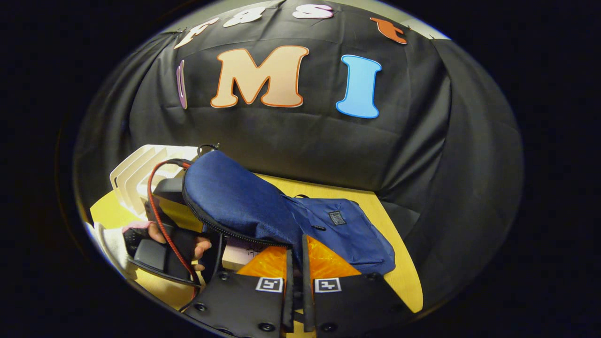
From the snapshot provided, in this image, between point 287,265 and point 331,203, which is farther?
point 331,203

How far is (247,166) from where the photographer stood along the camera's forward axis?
2.112 ft

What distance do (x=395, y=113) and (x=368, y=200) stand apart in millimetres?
434

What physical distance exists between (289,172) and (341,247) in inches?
16.87

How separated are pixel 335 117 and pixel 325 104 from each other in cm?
6.4

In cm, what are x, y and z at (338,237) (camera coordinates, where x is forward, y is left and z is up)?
(29.0, -7.9, -15.9)

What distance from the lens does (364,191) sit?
646 mm

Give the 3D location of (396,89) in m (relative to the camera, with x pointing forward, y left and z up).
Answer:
(0.438, -0.401, 0.396)

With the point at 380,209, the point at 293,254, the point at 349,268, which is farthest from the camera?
the point at 380,209

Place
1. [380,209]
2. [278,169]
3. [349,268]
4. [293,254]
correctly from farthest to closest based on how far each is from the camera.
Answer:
[278,169], [380,209], [293,254], [349,268]

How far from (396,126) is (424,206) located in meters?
0.514

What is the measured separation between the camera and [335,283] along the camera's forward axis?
0.059 m

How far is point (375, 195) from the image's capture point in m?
0.625

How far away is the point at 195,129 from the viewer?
0.572 meters

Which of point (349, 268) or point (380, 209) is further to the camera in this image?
point (380, 209)

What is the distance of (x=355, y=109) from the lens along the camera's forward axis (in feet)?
1.611

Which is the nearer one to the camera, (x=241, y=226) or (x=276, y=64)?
(x=241, y=226)

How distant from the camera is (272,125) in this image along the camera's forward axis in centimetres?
54.6

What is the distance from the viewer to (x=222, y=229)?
9.2 centimetres

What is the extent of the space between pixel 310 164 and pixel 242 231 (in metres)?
0.520

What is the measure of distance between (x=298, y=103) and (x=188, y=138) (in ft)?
1.925

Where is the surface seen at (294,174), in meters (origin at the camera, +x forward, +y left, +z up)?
(0.638, 0.031, -0.009)

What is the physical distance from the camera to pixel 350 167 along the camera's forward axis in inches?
23.39
